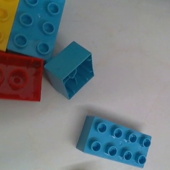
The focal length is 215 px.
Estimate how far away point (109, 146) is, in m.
0.18
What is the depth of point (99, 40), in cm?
20.4
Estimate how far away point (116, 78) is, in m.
0.21
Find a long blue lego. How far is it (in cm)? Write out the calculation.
Pixel: (114, 141)
Endpoints: (81, 131), (147, 153)
Apparent span = √((147 - 81)² + (153 - 131)²) = 70 px
Real span ≈ 6.6 cm
Distance = focal length · real span / apparent span = 215 · 6.6 / 70 = 20.3 cm
